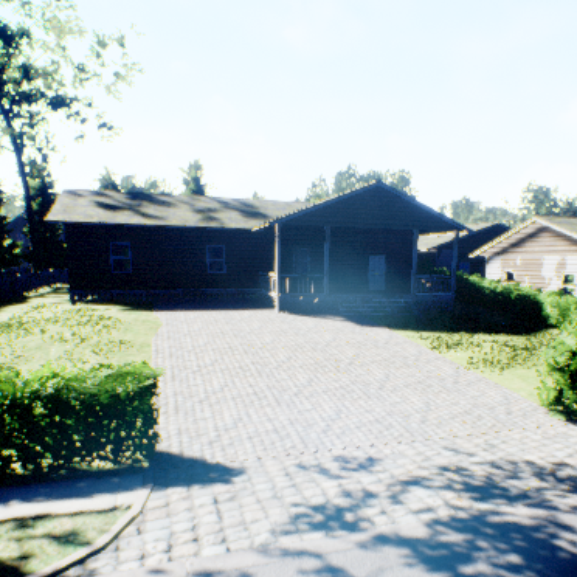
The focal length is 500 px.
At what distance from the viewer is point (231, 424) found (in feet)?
36.9

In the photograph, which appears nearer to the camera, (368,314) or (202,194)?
(368,314)

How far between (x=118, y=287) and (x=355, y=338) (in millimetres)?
14491

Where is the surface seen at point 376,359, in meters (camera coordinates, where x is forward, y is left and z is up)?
(16.98, -3.09, -2.50)

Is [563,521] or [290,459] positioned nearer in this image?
[563,521]

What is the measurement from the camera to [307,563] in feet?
19.6

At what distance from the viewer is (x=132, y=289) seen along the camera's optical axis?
92.5 feet

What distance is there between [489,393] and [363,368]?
403cm

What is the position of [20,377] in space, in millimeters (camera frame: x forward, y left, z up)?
(9295, 4798, -1664)

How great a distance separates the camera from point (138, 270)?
28237 millimetres

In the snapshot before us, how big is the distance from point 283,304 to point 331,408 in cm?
1551

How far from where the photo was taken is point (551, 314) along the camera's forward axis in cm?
2424

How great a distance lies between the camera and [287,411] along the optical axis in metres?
12.0

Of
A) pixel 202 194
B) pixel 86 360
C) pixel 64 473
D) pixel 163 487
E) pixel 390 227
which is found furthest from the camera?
pixel 202 194

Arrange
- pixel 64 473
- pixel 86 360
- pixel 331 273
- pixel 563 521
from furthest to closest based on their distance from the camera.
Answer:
pixel 331 273 > pixel 86 360 > pixel 64 473 > pixel 563 521

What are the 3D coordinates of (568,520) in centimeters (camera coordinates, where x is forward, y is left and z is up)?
(683, -427, -352)

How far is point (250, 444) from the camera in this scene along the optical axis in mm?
10186

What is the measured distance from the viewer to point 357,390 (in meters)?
13.7

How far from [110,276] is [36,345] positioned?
37.0ft

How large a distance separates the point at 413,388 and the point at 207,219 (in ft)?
60.1

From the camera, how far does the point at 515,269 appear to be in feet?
102

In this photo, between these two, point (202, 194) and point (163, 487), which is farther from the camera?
point (202, 194)

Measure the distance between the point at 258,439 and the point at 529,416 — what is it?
6.97 meters
